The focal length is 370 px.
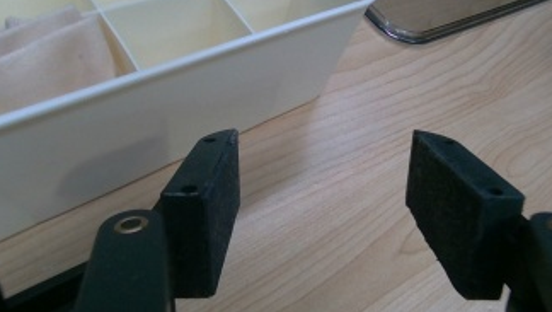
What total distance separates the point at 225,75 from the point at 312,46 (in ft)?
0.148

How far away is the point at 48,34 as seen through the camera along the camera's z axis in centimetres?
13.9

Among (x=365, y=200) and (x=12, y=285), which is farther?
(x=365, y=200)

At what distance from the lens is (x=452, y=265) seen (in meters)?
0.081

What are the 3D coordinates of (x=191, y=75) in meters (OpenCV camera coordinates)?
(-0.030, -0.028, 0.130)

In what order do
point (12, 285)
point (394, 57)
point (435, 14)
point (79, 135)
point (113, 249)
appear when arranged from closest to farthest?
point (113, 249) → point (79, 135) → point (12, 285) → point (394, 57) → point (435, 14)

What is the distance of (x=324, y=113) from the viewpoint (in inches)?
8.76

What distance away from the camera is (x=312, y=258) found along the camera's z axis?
0.177m

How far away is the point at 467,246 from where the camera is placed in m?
0.075

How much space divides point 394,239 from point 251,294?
0.078 meters

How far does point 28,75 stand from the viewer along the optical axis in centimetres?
13.8

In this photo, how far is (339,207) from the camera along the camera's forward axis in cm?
19.4

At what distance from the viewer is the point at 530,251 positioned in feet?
0.210

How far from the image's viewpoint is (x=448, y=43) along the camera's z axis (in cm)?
28.0

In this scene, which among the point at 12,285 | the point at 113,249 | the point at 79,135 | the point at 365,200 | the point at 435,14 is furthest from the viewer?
the point at 435,14

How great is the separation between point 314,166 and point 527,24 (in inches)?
10.40

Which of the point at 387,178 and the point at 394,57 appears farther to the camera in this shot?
the point at 394,57

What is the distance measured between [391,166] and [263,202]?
0.079m

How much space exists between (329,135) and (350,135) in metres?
0.013

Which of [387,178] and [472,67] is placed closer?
[387,178]

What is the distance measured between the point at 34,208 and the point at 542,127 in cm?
30.5

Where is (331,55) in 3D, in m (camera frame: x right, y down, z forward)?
(0.028, -0.050, 0.182)

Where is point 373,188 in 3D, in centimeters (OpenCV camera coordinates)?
(5.4, 1.8, 20.3)
